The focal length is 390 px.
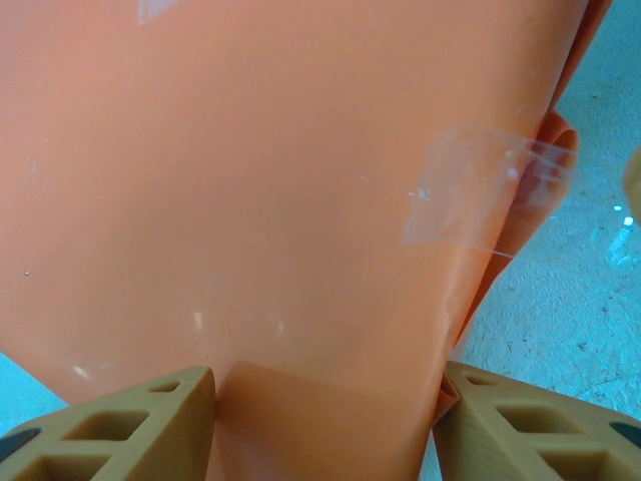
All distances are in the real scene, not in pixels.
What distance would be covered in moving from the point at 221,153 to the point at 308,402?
0.208 ft

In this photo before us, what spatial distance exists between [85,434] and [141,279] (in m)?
0.05

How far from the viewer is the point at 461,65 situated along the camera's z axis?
0.08 m

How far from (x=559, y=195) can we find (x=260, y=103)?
0.342 feet

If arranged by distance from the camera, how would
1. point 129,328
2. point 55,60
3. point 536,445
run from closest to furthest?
1. point 536,445
2. point 129,328
3. point 55,60

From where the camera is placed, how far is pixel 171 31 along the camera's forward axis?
0.374 ft

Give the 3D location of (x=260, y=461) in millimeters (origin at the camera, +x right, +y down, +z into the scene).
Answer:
(-12, 49, 84)

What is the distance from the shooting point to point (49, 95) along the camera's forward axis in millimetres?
132

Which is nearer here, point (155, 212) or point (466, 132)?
point (466, 132)

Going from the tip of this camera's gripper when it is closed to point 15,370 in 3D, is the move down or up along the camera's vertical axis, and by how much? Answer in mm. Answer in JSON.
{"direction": "down", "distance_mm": 47}

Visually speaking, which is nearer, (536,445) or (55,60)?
(536,445)

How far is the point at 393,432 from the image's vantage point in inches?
2.90

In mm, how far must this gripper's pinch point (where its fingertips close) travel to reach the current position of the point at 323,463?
19

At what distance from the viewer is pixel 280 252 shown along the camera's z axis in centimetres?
9.0

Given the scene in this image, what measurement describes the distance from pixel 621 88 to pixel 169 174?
14.8cm

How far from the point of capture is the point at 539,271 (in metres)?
0.13

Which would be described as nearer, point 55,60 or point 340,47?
point 340,47

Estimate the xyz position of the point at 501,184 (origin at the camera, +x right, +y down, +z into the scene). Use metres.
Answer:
(0.035, -0.010, 0.074)

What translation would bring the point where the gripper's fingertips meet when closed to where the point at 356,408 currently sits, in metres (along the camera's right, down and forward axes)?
(0.007, -0.001, -0.017)

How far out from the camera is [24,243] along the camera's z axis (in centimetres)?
13.1

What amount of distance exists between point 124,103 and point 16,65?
5.9 cm

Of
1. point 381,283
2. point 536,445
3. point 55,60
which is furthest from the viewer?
point 55,60

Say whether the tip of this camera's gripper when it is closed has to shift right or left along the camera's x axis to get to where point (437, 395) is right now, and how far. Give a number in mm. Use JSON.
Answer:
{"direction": "right", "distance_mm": 22}

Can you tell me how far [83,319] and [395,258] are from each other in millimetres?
95

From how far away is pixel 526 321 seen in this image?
0.13 m

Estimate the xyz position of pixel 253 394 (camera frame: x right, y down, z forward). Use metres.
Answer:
(-0.014, 0.035, 0.087)

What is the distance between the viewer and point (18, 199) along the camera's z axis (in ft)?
0.44
